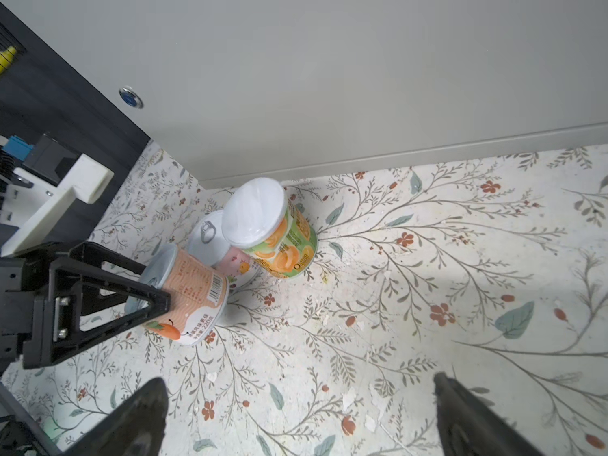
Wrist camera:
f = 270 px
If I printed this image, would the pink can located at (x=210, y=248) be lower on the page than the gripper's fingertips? No.
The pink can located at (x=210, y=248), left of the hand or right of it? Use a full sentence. The lateral correction needed for the pink can located at (x=210, y=248) is to the left.
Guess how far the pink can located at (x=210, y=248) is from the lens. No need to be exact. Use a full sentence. The range from the camera to the pink can located at (x=210, y=248) is 317 mm.
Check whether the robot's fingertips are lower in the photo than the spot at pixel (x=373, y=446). No.
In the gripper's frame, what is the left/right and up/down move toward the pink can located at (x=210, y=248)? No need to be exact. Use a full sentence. To center the pink can located at (x=210, y=248) on the tool axis, the gripper moves 104 mm left and 65 mm down.
